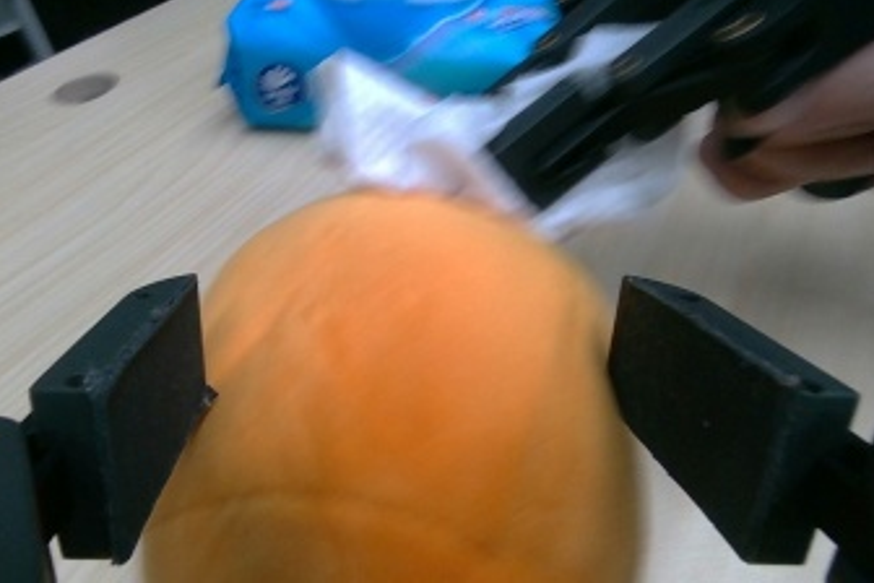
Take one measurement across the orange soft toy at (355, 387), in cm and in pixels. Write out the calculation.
Real span ≈ 6.7 cm
Edge pixels: (214, 387), (607, 387)
Span in pixels = 607 − 214 = 393 px
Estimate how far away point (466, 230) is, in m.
0.113
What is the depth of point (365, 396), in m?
0.088
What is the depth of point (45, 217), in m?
0.316
